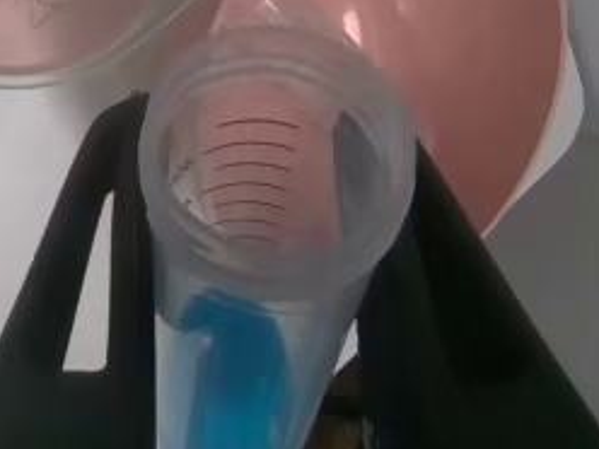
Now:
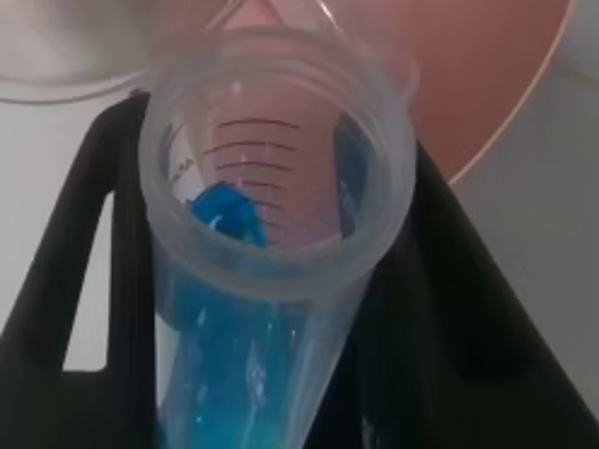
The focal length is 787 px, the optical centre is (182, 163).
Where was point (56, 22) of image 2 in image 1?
[78, 110]
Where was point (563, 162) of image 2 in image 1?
out of view
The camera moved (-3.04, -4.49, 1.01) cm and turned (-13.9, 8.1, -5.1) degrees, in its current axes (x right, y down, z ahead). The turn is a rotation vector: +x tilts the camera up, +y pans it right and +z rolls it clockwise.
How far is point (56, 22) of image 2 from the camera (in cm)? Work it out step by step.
Same point in image 1: (78, 110)
Lens distortion: small
With the camera's turn undone = (78, 110) rotated by (13.9, -8.1, 5.1) degrees = (-32, -109)
Parallax in y = -109 - 22 = -131 px
Pixels from centre = -109 - 163 = -272 px
Depth = (focal length × move down - pixels from centre × move ahead) / parallax = (787 × (-4.49) - (-272) × 1.01) / (-131) = (-3533.63 - (-274.72)) / (-131) = -3258.91 / (-131) = 24.9 cm
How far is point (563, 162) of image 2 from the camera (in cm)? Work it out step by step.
Same point in image 1: out of view, so can't triangulate
Depth by eye ≈ 44.8 cm
